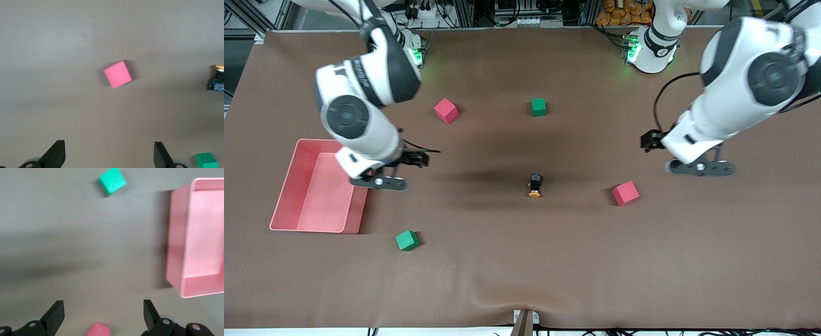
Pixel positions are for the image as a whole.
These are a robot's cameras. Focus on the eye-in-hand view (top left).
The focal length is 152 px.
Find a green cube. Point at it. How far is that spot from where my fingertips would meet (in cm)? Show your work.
Where the fingertips would meet: pixel (109, 149), depth ≈ 16.4 cm
Green cube: pixel (206, 161), depth ≈ 52.6 cm
Ahead = object depth - fingertip depth = 52.6 - 16.4 = 36.2 cm
Right of the fingertips ≈ 31.7 cm
Down from the fingertips ≈ 17.8 cm
Distance = √(ahead² + right² + down²) = √(36.2² + 31.7² + 17.8²) = 51.3 cm
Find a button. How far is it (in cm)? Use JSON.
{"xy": [220, 78], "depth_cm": 45.6}
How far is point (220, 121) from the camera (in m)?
0.52
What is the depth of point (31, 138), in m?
0.56
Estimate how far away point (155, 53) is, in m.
0.47
